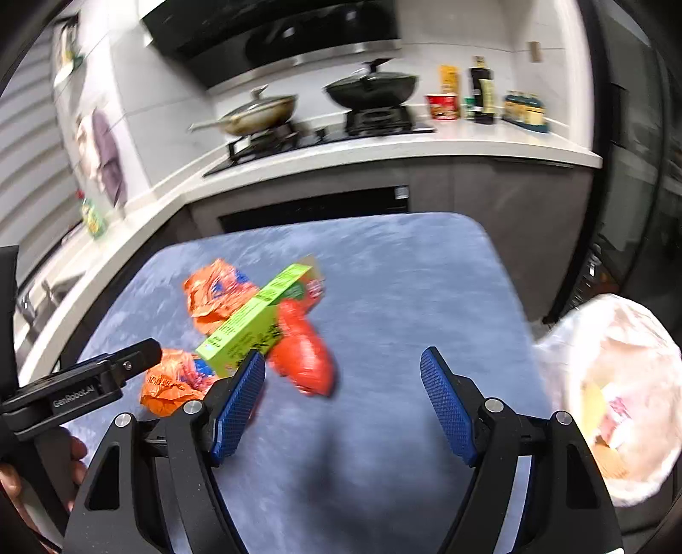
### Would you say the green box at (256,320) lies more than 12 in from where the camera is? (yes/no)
No.

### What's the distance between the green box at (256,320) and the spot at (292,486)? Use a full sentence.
The straight-line distance between the green box at (256,320) and the spot at (292,486) is 6 in.

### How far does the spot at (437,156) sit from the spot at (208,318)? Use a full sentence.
A straight line from the spot at (208,318) to the spot at (437,156) would be 24 in long.

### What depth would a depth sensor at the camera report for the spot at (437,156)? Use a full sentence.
The range from the camera to the spot at (437,156) is 23 in.

